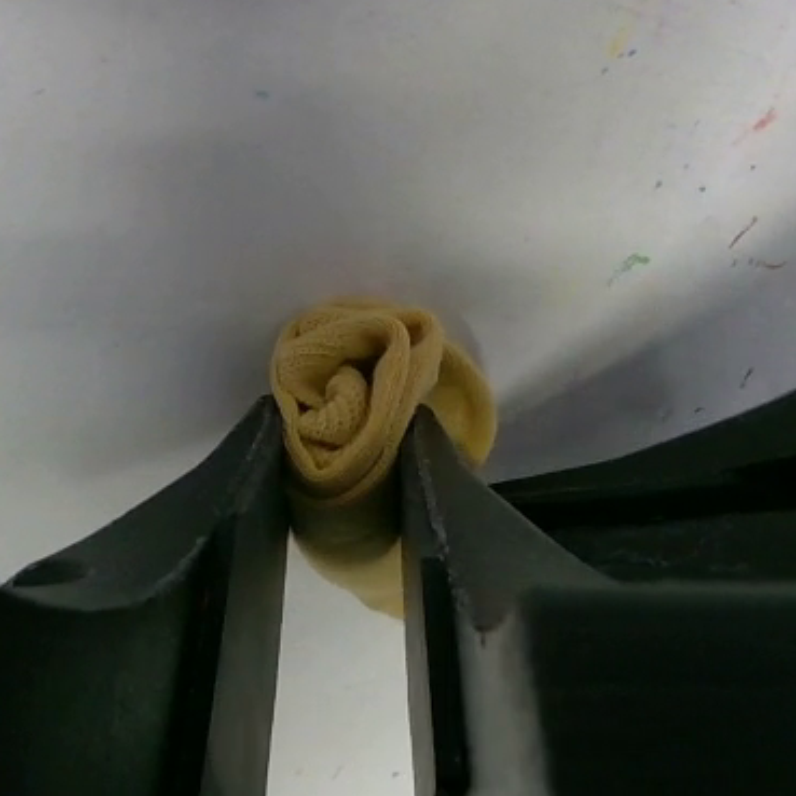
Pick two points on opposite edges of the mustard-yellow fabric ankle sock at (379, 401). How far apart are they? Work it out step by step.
Physical span ≈ 4.6 cm
Edge pixels: (302, 544), (428, 313)
Apparent span = sqrt((428 - 302)^2 + (544 - 313)^2) = 263 px
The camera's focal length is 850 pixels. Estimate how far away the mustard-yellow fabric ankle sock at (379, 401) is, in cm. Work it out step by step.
Distance from the camera = focal length * physical span / apparent span = 850 * 4.6 / 263 = 14.9 cm
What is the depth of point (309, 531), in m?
0.145
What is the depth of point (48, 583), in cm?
7.0
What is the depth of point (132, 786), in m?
0.066
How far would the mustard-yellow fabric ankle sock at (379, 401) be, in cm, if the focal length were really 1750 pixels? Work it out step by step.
Distance from the camera = focal length * physical span / apparent span = 1750 * 4.6 / 263 = 30.6 cm
